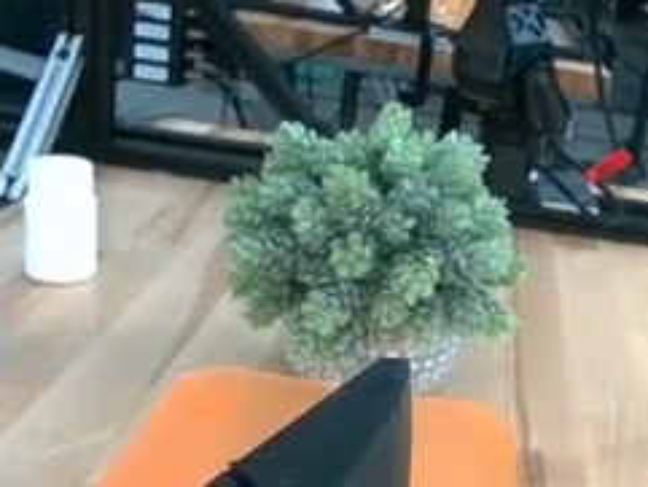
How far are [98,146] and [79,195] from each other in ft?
0.85

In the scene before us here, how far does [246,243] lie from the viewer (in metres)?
0.41

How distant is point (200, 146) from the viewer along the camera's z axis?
0.83m

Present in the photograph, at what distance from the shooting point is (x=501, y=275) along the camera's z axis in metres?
0.41

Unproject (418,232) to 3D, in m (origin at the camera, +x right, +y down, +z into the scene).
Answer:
(0.044, -0.005, 0.400)

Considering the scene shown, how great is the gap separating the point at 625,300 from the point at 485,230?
253 millimetres

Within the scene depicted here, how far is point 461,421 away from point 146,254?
0.34 meters

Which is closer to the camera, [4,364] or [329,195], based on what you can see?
[329,195]

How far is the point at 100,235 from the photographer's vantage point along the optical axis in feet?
2.14

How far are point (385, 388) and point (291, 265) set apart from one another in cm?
30.9

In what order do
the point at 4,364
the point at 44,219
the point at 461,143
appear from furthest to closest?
the point at 44,219, the point at 4,364, the point at 461,143

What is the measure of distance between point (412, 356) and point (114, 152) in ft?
1.55

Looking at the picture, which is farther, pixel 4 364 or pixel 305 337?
pixel 4 364

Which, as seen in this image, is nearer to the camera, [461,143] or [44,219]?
[461,143]

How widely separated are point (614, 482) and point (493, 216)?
0.14 m

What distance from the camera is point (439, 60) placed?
1.56 m

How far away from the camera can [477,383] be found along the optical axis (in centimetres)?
49.0

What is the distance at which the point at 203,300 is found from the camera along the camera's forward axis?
1.853ft

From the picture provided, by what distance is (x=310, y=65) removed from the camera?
182.3cm

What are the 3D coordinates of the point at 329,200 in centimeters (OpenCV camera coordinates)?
(0.4, -1.9, 38.9)

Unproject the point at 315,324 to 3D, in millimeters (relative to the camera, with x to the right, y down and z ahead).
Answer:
(-2, 35, 391)

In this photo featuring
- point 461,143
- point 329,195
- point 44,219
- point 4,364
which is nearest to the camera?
point 329,195

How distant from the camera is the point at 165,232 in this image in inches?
26.32
